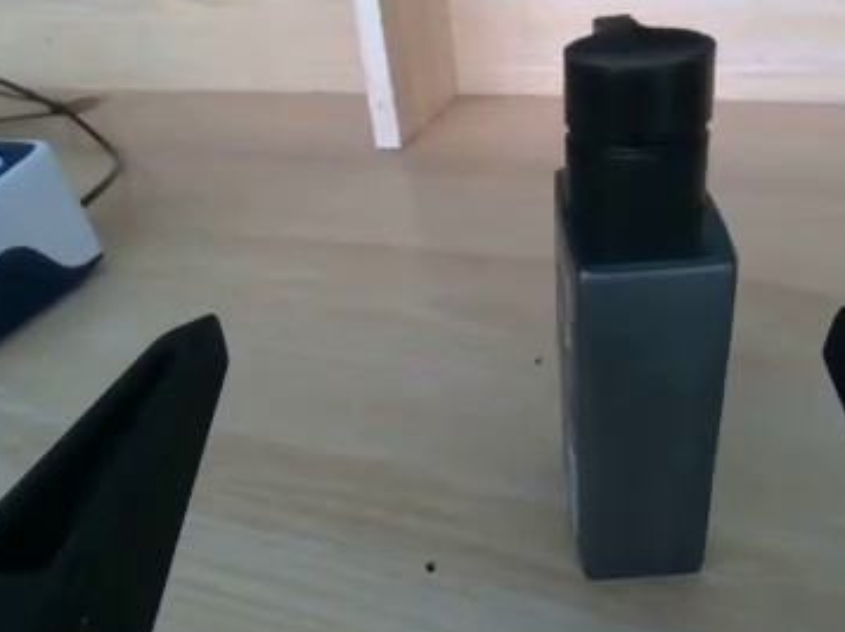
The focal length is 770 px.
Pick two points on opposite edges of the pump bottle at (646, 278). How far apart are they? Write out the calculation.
Real span ≈ 14.4 cm
Endpoints: (641, 24), (652, 575)
Apparent span = √((652 − 641)² + (575 − 24)²) = 551 px
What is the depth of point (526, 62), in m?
0.52
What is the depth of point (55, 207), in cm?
38.1
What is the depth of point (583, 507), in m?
0.20
